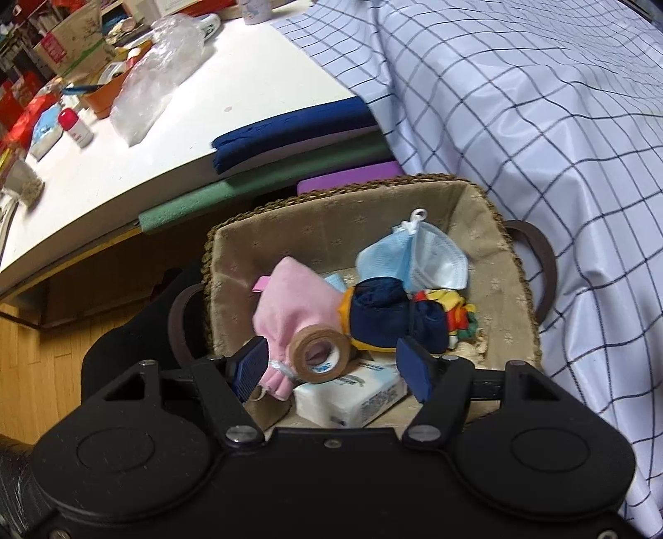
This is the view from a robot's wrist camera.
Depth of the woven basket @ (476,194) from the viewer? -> Approx. 227 mm.
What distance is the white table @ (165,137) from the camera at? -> Approx. 344 mm.
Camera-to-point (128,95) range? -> Approx. 332 mm.
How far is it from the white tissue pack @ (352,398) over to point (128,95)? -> Approx. 491 mm.
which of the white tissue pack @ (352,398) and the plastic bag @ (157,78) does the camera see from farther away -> The plastic bag.
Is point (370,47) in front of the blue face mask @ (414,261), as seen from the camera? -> Nope.
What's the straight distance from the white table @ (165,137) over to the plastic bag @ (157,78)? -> Approx. 139 mm.
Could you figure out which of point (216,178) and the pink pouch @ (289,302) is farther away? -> Point (216,178).
